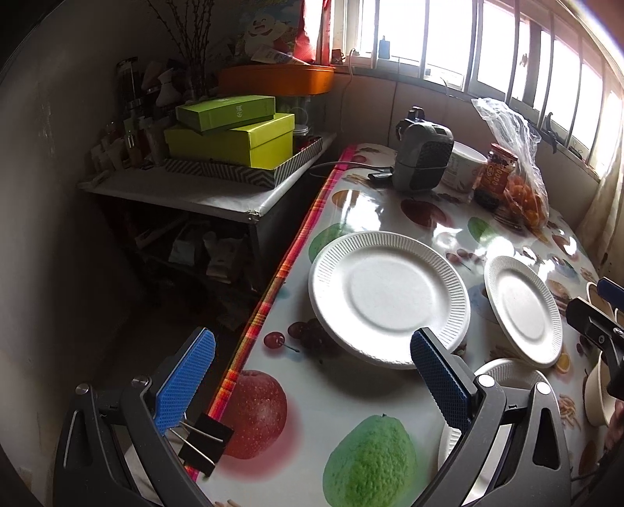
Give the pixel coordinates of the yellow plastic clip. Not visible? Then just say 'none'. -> none
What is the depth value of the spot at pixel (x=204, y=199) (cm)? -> approx. 37.9 cm
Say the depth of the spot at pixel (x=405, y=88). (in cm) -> approx. 51.0 cm
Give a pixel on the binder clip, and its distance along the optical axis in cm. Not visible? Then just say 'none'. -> (x=203, y=436), 14.0 cm
